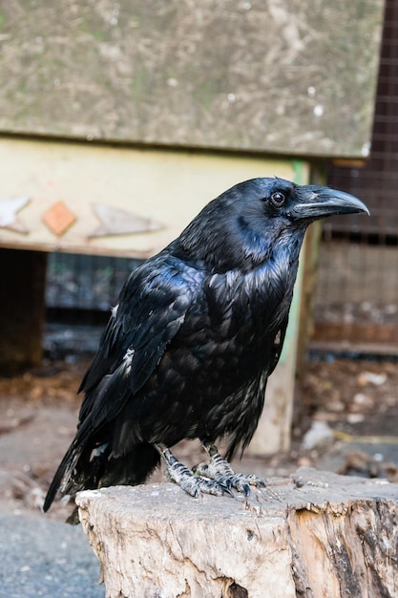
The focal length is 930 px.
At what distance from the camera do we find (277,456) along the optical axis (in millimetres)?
5648

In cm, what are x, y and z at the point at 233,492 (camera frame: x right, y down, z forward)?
(12, 65, 312)

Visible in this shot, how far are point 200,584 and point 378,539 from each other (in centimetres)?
63

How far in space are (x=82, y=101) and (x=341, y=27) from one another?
1.51 m

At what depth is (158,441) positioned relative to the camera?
11.4ft

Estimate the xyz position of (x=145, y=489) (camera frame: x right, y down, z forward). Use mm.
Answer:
(-176, 629, 3061)

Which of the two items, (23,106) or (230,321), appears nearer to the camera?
(230,321)

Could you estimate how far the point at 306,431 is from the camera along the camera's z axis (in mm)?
6191

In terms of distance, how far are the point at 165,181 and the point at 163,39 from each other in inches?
31.0

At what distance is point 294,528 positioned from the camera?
290cm

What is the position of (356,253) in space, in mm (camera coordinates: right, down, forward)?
(1444, -416, 8500)

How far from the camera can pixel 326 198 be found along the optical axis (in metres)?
3.20

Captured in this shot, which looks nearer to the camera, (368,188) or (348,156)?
(348,156)

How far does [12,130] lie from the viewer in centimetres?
524

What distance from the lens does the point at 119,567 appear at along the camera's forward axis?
2.80m

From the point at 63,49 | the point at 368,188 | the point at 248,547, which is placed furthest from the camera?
the point at 368,188

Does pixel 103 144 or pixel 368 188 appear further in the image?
pixel 368 188

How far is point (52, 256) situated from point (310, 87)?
4827 mm

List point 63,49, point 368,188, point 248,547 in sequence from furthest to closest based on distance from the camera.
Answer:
point 368,188
point 63,49
point 248,547

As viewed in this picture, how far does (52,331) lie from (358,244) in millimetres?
2863

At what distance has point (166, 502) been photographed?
2936 mm

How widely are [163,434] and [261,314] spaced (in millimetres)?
617

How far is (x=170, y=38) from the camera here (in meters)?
5.18
